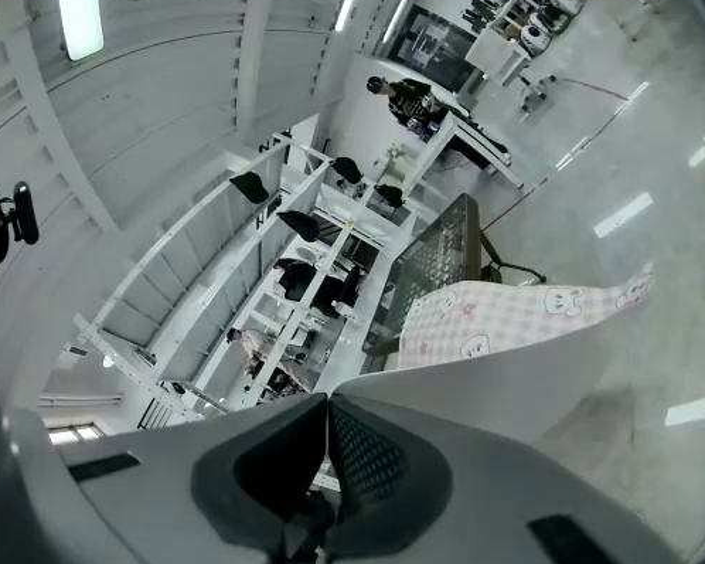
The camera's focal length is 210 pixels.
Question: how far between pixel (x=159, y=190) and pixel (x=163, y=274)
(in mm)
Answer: The segment joining pixel (x=159, y=190) and pixel (x=163, y=274) has a length of 1144 mm.

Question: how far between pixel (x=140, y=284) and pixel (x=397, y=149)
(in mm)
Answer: The segment joining pixel (x=140, y=284) and pixel (x=397, y=149) has a length of 2281 mm.

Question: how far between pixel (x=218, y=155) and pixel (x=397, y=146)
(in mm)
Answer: The segment joining pixel (x=218, y=155) and pixel (x=397, y=146) has a length of 1849 mm.

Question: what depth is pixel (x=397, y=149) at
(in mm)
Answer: Seen from the camera, pixel (x=397, y=149) lies at a depth of 1894 mm.

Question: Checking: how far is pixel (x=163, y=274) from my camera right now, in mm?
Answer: Looking through the camera, pixel (x=163, y=274) is about 990 mm away.

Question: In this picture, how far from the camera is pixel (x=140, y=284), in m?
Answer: The range from the camera to pixel (x=140, y=284) is 0.828 m.

